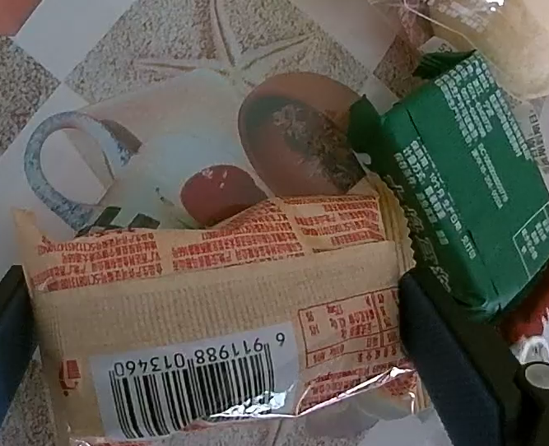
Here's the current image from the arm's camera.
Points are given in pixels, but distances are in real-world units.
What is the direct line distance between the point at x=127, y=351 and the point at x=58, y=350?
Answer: 1.5 centimeters
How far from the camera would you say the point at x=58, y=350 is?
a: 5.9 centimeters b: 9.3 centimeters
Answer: b
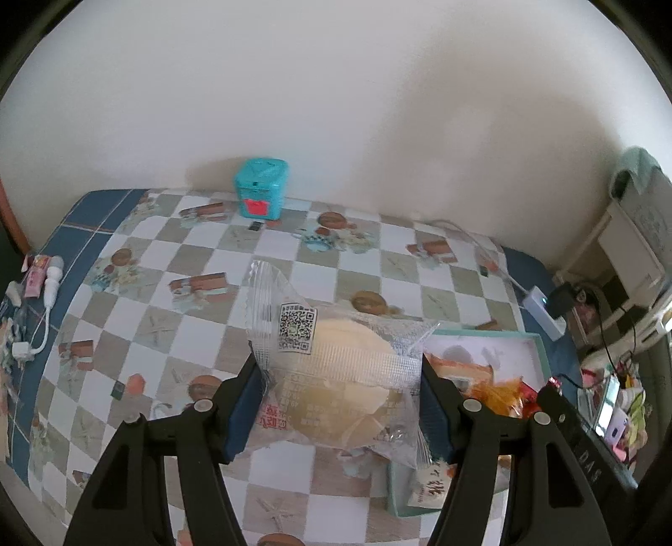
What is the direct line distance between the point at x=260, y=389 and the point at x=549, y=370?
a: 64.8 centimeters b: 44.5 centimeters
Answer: b
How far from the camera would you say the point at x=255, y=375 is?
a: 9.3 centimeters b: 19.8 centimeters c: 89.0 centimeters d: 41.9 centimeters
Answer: a
